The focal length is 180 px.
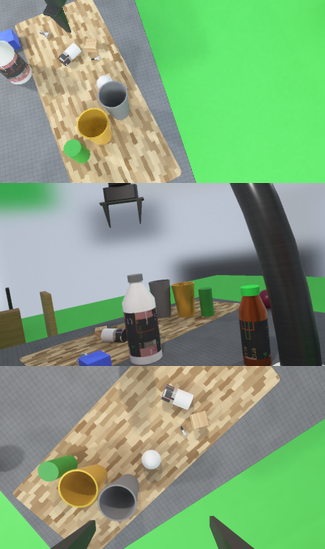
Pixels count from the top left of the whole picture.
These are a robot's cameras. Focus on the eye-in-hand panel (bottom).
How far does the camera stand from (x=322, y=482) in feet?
3.69

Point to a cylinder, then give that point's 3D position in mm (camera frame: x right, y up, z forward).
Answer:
[56,467], at (-200, -20, 349)

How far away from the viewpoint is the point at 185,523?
1.16 m

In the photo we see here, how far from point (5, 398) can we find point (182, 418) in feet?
1.29

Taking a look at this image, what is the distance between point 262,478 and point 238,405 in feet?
2.85

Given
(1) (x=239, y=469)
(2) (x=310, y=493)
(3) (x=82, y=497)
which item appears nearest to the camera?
(3) (x=82, y=497)

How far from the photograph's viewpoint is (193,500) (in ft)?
1.47

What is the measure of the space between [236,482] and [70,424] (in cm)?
98.9

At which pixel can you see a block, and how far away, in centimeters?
(199, 420), 39.2 centimeters

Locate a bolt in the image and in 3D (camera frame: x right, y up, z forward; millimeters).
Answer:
(183, 431), at (47, 59, 413)

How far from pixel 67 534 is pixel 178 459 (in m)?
0.33

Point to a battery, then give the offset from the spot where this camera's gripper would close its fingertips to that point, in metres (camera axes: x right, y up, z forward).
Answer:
[177,397], offset (0.038, 0.172, 0.238)

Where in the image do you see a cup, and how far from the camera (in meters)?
(119, 499), 0.401 meters

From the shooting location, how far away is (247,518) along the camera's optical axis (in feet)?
3.80

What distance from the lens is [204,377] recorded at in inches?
15.85

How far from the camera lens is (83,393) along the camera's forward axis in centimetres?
40.7

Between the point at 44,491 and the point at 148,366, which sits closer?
the point at 148,366

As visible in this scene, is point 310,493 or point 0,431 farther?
point 310,493

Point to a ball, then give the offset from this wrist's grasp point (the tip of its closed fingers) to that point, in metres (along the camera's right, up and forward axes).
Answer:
[150,459], offset (-0.016, 0.044, 0.248)

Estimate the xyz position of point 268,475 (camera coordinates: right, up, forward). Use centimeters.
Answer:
(64.4, -10.9, 111.7)

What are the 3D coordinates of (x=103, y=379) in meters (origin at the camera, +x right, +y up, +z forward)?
(-0.129, 0.170, 0.402)

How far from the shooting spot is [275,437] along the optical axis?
42.5cm

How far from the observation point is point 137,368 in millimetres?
398
